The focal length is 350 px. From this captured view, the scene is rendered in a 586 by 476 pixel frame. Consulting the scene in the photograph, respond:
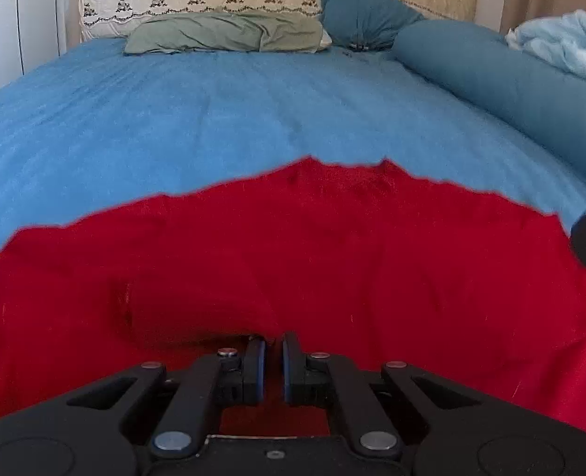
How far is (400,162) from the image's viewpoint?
1.204 feet

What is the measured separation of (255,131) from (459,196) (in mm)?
231

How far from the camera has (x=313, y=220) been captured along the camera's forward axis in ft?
0.816

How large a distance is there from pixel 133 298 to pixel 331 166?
0.724ft

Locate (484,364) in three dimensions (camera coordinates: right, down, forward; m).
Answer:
(0.110, 0.069, 0.166)

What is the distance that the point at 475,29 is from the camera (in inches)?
28.54

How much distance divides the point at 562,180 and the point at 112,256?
57.7 cm

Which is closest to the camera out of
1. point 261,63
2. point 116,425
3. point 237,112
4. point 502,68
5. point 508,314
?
point 116,425

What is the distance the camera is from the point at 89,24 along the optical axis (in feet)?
3.421

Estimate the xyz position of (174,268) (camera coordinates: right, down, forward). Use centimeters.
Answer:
(-6.8, 1.7, 19.1)

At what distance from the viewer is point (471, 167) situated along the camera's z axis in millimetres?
390

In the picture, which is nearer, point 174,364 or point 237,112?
point 174,364

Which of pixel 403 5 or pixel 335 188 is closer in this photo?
pixel 335 188

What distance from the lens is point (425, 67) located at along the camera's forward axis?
0.842 metres

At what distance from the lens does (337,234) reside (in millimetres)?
239

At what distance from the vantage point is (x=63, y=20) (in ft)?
3.501

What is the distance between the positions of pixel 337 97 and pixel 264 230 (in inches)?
16.05

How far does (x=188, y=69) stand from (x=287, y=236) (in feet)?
1.931

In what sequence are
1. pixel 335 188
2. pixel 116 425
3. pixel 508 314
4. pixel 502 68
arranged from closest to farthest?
pixel 116 425 → pixel 508 314 → pixel 335 188 → pixel 502 68

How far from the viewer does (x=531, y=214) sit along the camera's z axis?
0.987 feet

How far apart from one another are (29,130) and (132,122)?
16.1 centimetres

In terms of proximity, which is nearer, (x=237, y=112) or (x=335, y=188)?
(x=335, y=188)

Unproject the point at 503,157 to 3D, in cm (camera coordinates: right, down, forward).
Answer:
(31.3, -12.5, 44.0)
